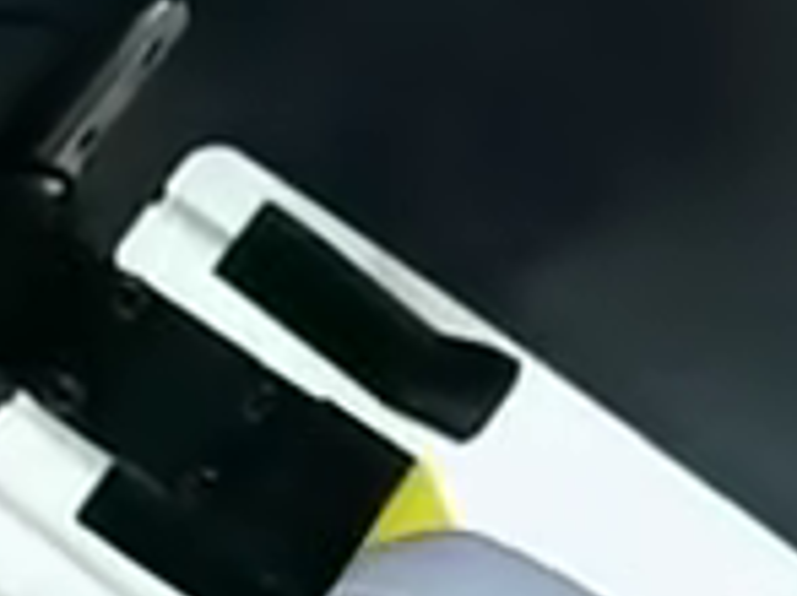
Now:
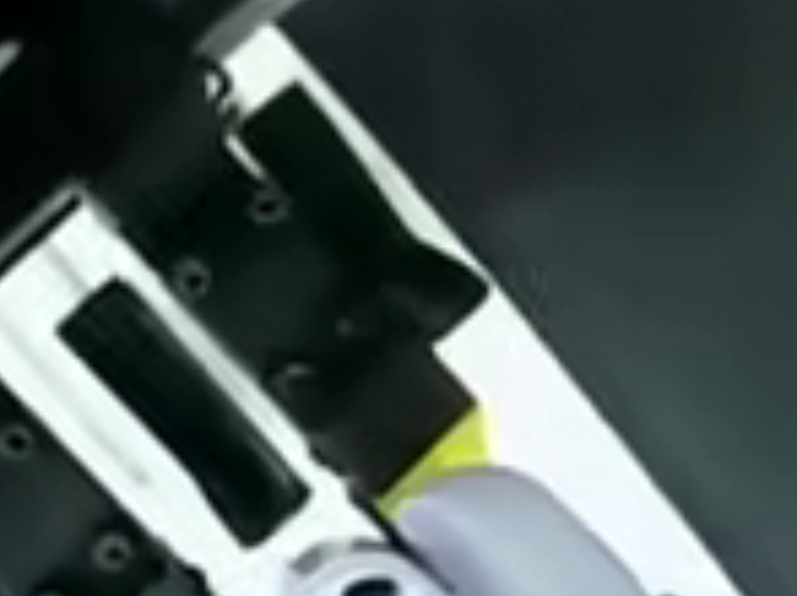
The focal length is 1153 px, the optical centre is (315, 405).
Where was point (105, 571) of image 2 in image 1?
out of view
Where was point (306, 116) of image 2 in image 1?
[289, 234]
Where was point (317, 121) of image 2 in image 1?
[302, 238]
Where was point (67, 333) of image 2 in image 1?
[89, 519]
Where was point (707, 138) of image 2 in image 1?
[738, 151]
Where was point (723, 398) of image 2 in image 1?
out of view
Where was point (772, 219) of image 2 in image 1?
out of view
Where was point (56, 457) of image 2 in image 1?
out of view
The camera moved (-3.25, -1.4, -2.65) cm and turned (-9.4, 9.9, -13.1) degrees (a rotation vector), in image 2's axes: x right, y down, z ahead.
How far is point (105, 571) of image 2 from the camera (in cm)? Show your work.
In image 1: out of view, so can't triangulate
Depth by eye ~ 15.2 cm
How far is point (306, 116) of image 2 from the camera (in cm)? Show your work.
In image 1: (289, 234)
Lens distortion: small
Without the rotation = (289, 234) rotated by (9.4, -9.9, 13.1) degrees = (148, 6)
Parallax in x = 148 - 306 = -158 px
Pixels from centre = 148 - 315 = -167 px
Depth = (focal length * move right - pixels from centre * move ahead) / parallax = (1153 * (-3.25) - (-167) * (-2.65)) / (-158) = (-3747.25 - 442.55) / (-158) = -4189.8 / (-158) = 26.5 cm
